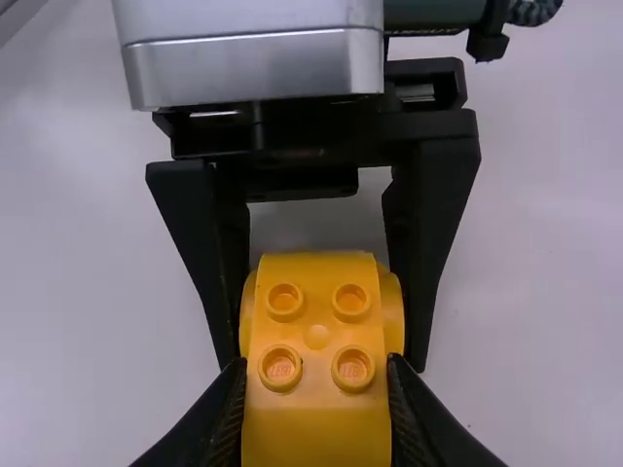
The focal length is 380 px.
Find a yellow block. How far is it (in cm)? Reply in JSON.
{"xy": [323, 320], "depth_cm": 9.3}
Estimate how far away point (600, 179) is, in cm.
19.9
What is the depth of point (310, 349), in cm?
8.9
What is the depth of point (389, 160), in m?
0.12
